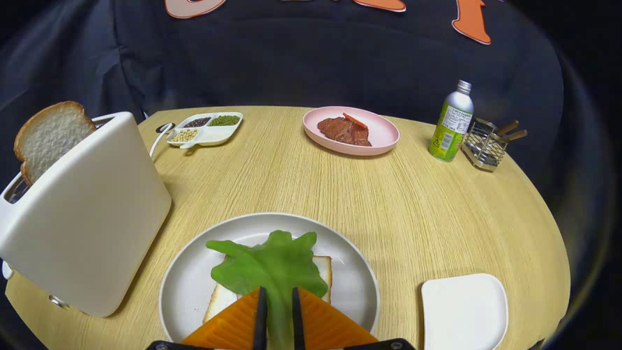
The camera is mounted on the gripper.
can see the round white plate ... 1.
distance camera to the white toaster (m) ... 0.123
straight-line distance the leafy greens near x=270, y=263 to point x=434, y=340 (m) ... 0.196
